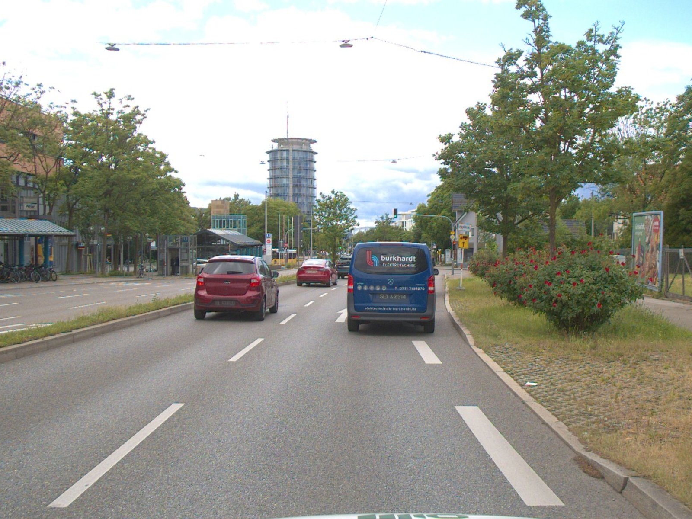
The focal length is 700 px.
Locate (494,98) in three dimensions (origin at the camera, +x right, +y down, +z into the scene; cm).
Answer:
(354, -365, 1647)

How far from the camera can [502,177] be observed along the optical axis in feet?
97.4

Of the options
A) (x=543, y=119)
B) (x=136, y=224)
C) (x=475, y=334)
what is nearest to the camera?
(x=475, y=334)

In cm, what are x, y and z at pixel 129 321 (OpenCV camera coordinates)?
(-452, 123, 1486)

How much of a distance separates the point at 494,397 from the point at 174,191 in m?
62.4

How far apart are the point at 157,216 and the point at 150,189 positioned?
1042 centimetres

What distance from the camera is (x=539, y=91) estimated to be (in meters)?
15.5

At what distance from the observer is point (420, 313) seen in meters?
13.9

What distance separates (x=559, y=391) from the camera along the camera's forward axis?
8.05 m

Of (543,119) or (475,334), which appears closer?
(475,334)

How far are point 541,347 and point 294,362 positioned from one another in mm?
4265

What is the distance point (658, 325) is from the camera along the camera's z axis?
13.8 m

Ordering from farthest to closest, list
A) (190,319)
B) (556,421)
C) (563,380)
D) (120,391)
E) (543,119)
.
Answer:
(190,319)
(543,119)
(563,380)
(120,391)
(556,421)

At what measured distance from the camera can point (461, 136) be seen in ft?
105

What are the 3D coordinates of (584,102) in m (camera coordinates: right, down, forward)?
(5.23, -3.30, 15.13)

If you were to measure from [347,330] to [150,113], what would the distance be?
45316 millimetres

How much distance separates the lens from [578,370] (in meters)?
9.38

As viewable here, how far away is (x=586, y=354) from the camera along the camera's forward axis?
418 inches

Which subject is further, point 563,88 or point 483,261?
point 483,261

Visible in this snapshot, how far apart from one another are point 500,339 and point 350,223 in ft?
172

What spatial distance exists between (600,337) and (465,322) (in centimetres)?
390

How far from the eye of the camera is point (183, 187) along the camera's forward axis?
72.9 metres

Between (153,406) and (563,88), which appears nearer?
(153,406)
